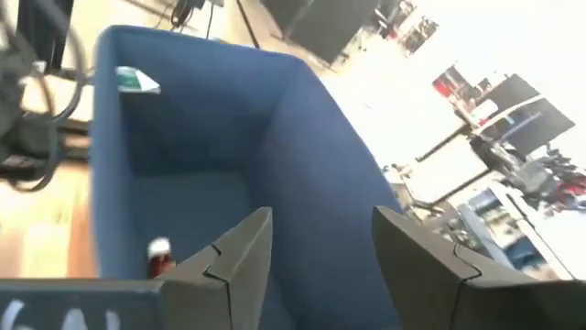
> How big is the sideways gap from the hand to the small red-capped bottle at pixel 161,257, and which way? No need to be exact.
182 millimeters left.
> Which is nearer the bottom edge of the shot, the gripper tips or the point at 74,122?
The gripper tips.
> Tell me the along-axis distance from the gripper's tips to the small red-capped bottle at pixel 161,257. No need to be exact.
Around 219 millimeters.
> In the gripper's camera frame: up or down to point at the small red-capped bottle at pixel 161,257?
Down.
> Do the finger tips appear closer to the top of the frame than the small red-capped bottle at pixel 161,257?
Yes.
